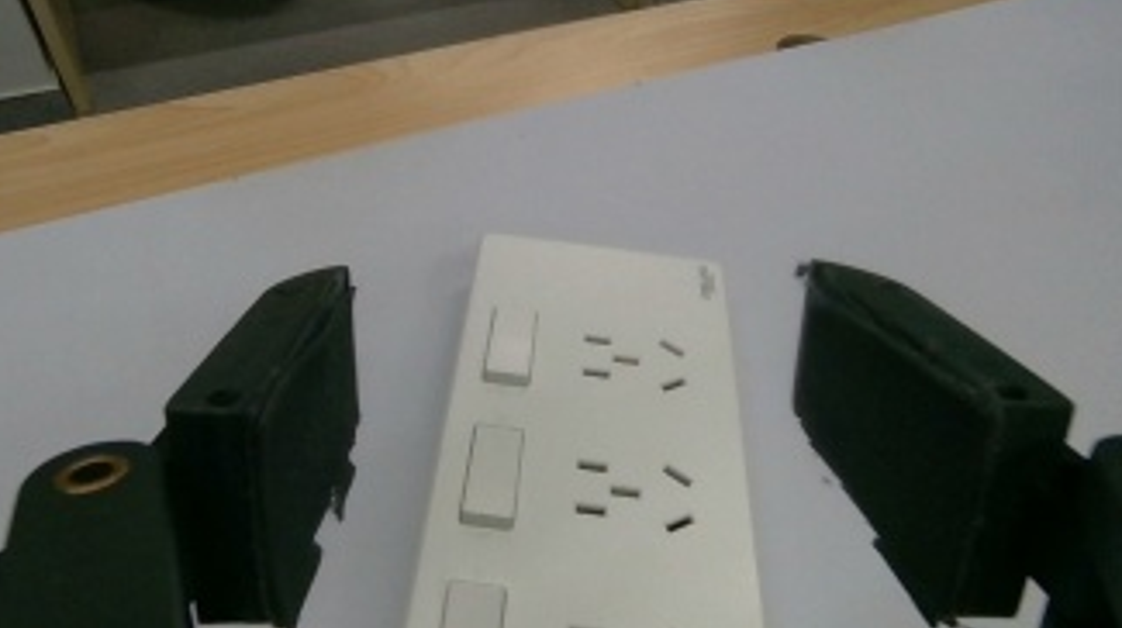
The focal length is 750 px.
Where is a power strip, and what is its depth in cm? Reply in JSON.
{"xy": [585, 581], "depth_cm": 18.3}
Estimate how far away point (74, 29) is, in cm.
147.7
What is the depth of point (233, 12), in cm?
156.3
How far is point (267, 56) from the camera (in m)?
1.458
